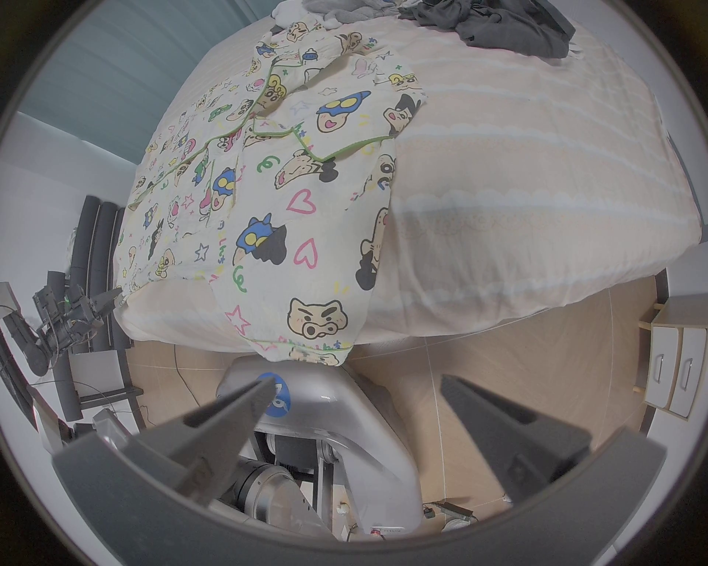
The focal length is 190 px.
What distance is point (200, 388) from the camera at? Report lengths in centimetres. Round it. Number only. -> 70
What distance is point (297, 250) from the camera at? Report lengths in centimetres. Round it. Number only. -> 15
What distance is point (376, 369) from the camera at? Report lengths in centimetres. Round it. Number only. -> 54
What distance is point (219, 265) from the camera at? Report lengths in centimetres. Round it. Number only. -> 17
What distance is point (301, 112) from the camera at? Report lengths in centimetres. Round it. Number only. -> 16
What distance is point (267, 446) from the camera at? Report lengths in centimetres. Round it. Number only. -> 41
